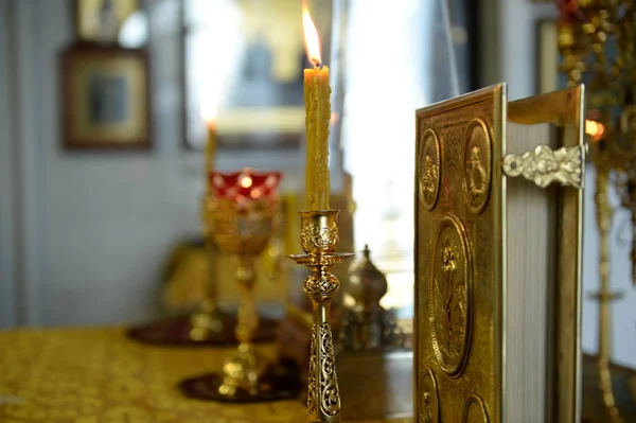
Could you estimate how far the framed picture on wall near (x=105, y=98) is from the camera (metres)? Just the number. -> 3.11
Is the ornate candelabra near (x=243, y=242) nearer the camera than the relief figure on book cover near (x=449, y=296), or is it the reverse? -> relief figure on book cover
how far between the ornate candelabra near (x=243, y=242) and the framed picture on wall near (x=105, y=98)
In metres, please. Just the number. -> 1.92
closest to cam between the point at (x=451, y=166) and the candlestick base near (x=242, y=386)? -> point at (x=451, y=166)
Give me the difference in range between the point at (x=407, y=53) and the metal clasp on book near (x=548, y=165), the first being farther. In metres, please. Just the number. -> 0.41
